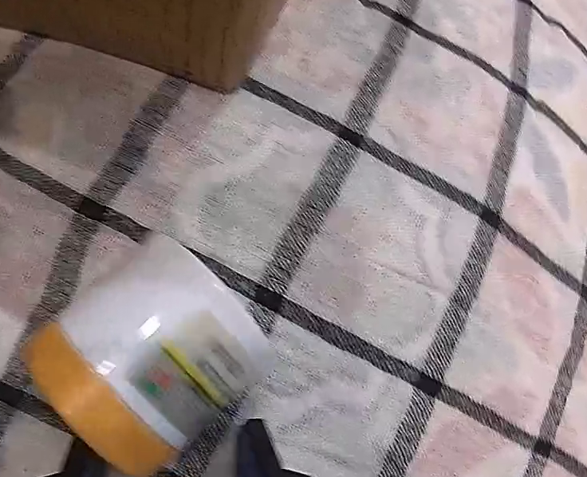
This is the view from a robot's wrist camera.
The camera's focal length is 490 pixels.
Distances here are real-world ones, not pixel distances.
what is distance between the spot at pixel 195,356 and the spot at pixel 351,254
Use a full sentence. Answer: The segment joining the spot at pixel 195,356 and the spot at pixel 351,254 has a length of 64 mm.
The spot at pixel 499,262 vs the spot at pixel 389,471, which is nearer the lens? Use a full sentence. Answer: Between the spot at pixel 499,262 and the spot at pixel 389,471, the one more in the foreground is the spot at pixel 389,471.
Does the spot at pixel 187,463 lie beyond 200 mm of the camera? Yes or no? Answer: no
